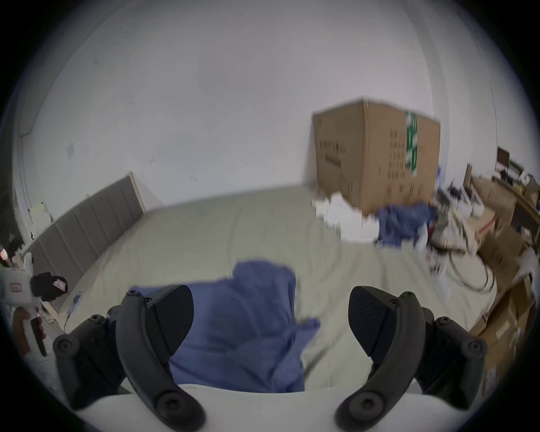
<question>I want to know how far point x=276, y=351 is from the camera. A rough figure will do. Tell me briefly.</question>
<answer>25 centimetres or so.</answer>
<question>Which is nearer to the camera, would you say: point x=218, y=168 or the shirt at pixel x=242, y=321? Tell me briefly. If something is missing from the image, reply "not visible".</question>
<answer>Should be the shirt at pixel x=242, y=321.</answer>
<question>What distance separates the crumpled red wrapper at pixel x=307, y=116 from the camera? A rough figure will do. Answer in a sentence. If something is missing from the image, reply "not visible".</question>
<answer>not visible</answer>
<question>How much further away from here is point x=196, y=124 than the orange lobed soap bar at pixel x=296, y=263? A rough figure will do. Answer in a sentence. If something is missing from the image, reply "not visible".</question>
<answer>not visible</answer>
